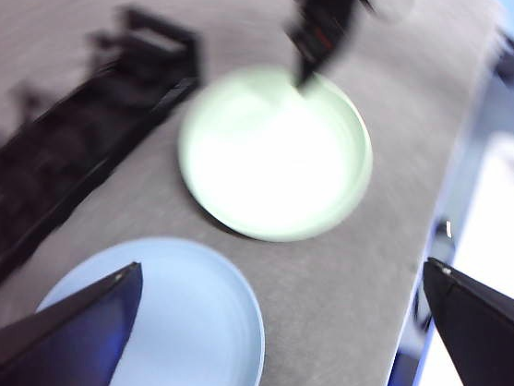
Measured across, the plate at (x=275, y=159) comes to 24 centimetres.
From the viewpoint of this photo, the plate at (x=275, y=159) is 50 centimetres away.
